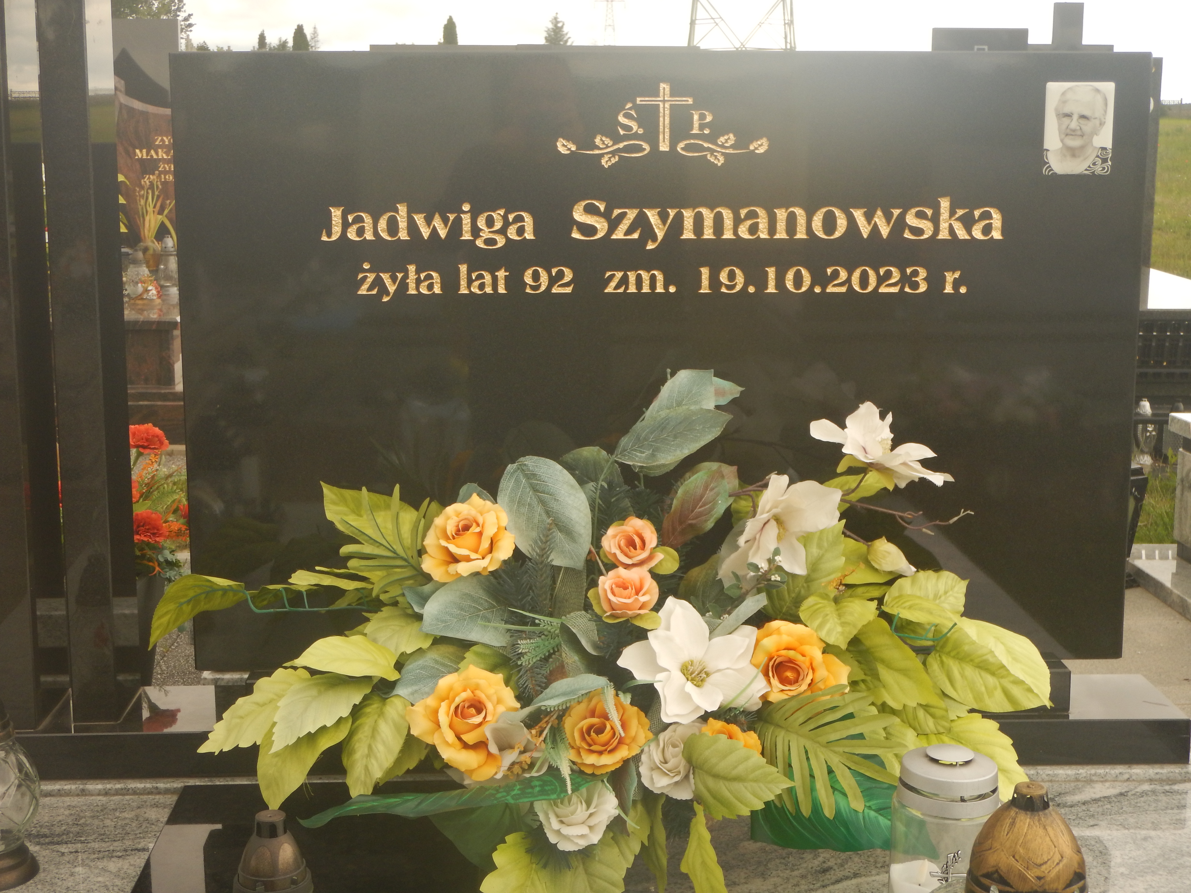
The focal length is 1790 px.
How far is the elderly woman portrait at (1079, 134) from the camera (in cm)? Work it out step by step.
Edges: (1077, 84), (1077, 174)
Actual size: about 11.4 cm
Apparent size = 174 - 84 = 90 px
Distance from the camera = focal length * actual size / apparent size = 1790 * 11.4 / 90 = 226.7 cm
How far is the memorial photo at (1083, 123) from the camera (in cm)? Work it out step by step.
Edges: (1078, 83), (1078, 174)
Actual size: about 11.5 cm
Apparent size = 174 - 83 = 91 px
Distance from the camera = focal length * actual size / apparent size = 1790 * 11.5 / 91 = 226.2 cm
